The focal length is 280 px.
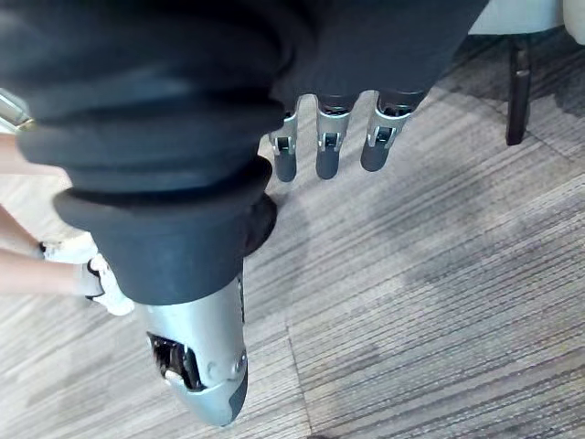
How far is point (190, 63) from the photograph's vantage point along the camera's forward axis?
3.9cm

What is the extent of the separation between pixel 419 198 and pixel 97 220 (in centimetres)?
49.4

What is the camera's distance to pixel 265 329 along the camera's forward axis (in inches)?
19.06

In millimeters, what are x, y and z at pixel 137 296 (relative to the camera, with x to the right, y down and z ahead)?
(-37, 17, 70)

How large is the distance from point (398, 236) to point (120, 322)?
2.259 feet

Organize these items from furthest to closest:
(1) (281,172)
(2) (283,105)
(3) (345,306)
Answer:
(3) (345,306) > (1) (281,172) > (2) (283,105)

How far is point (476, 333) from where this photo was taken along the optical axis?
336 millimetres

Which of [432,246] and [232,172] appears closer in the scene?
[232,172]

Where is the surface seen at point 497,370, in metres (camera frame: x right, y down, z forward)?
(0.238, 0.159, 0.308)

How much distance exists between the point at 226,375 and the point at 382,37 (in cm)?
9.6

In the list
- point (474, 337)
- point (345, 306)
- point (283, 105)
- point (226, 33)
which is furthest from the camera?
point (345, 306)

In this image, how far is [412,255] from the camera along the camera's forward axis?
1.392 feet

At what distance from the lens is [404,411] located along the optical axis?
33.1cm

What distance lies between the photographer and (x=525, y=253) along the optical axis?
0.353m

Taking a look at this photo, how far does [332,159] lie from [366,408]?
0.330 meters

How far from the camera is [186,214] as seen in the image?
0.174 feet

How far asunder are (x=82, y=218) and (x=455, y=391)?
40.1 cm

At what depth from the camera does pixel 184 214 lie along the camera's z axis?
0.174ft

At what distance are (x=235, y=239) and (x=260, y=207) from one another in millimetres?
549

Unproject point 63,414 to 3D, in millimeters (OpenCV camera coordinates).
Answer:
(-513, 431, 631)

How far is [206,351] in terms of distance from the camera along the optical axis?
8.1 centimetres

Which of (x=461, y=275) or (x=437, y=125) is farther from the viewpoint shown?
(x=437, y=125)

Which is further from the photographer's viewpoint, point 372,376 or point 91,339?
point 91,339
